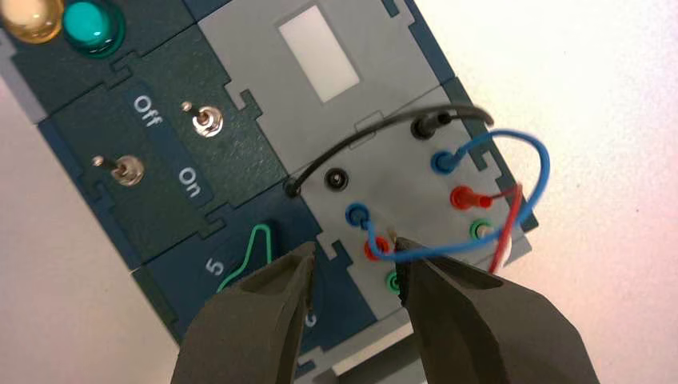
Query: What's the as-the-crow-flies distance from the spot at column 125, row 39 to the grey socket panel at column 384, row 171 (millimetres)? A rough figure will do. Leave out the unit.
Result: 161
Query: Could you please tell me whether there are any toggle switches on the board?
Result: Yes, there are toggle switches on the board.
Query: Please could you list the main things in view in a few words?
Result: Modular board, switches, coloured sockets, cables, round lights or buttons, dark gripper fingers.
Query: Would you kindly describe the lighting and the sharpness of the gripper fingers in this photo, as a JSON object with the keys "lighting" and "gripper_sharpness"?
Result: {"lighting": "bright background with a pinkish tint on parts of it", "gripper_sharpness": "slightly soft"}
